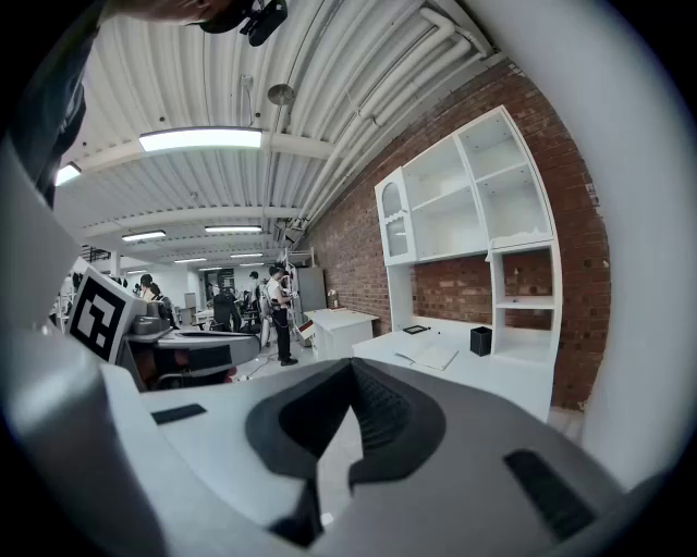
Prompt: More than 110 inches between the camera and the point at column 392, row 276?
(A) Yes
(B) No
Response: B

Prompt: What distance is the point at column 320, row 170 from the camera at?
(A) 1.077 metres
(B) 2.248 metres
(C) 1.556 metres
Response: B

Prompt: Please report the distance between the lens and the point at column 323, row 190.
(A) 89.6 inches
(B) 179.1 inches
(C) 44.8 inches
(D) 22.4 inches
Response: A

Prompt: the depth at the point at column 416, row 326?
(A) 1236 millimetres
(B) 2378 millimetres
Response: A

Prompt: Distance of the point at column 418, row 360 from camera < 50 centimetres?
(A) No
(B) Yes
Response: A

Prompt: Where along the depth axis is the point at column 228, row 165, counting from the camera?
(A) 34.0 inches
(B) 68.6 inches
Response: B

